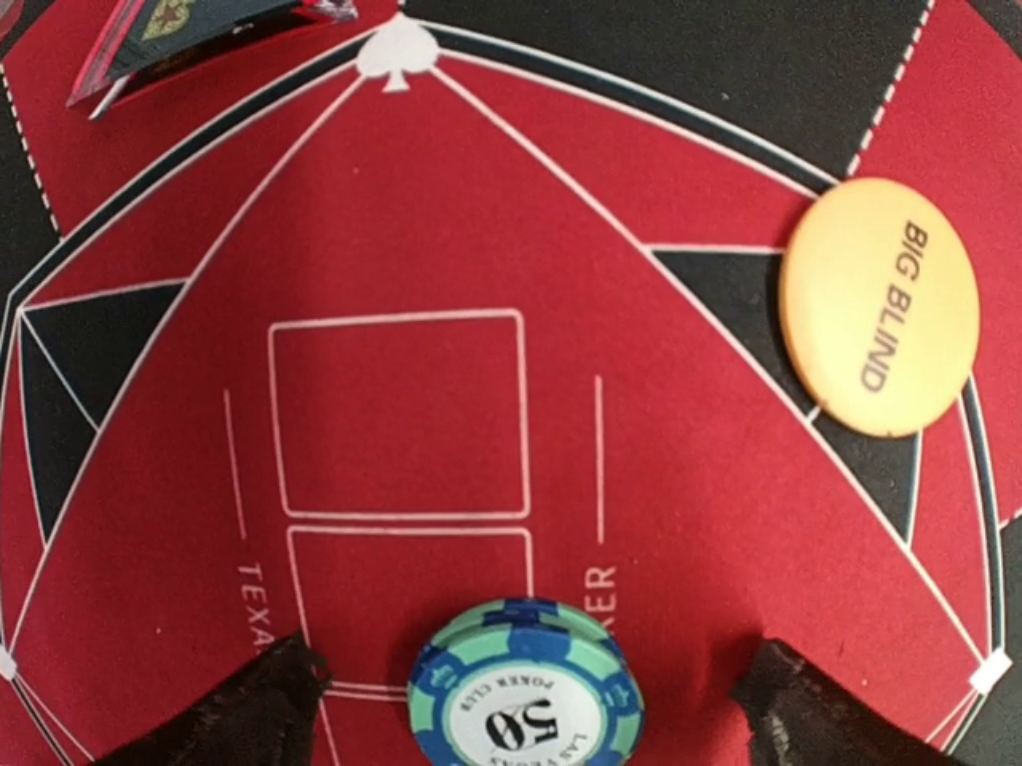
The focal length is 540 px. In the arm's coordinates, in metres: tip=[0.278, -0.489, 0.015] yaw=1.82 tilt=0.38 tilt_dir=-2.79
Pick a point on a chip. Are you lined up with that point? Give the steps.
Chip: pixel (516, 693)
Going straight down, the gripper lands at: (531, 677)
Gap right in the image ≈ -0.003 m
Gap up in the image ≈ 0.005 m (measured in the arm's xy plane; from this camera angle, the point appears below the landing spot)
Image right, in the arm's axes = (cos(yaw), sin(yaw)) = (cos(1.82), sin(1.82)) = (-0.247, 0.969)
Image up, in the arm's axes = (-sin(yaw), cos(yaw)) = (-0.969, -0.247)
Move = gap right × image right + gap up × image up = -0.003 × (-0.247, 0.969) + 0.005 × (-0.969, -0.247) = (-0.004, -0.004) m
Target = tip + move = (0.278, -0.489) + (-0.004, -0.004) = (0.274, -0.493) m
Length of the move = √((-0.004)² + (-0.004)²) = 0.006 m
Lined up (within 0.02 m)? 0.006 < 0.02, so yes
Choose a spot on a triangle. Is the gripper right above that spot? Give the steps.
Triangle: pixel (93, 339)
Going straight down, the gripper lands at: (531, 677)
Gap right in the image ≈ -0.095 m
Gap up in the image ≈ 0.065 m
Image right, in the arm's axes = (cos(yaw), sin(yaw)) = (cos(1.82), sin(1.82)) = (-0.247, 0.969)
Image up, in the arm's axes = (-sin(yaw), cos(yaw)) = (-0.969, -0.247)
Move = gap right × image right + gap up × image up = -0.095 × (-0.247, 0.969) + 0.065 × (-0.969, -0.247) = (-0.040, -0.108) m
Target = tip + move = (0.278, -0.489) + (-0.040, -0.108) = (0.238, -0.597) m
Length of the move = √((-0.040)² + (-0.108)²) = 0.115 m
Lined up (within 0.02 m)? 0.115 ≥ 0.02, so no
